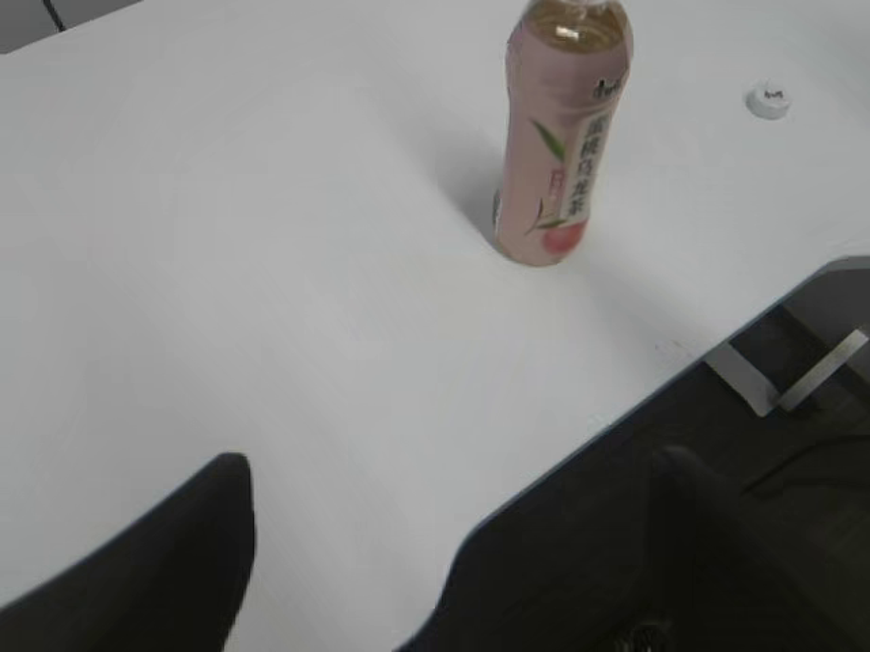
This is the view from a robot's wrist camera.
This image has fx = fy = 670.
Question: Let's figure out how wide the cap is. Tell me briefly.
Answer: Just about 3.0 cm.

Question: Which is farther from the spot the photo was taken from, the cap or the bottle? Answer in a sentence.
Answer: The cap sits farther back.

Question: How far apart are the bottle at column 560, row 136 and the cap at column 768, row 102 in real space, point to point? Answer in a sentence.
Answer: My estimate is 23.8 cm.

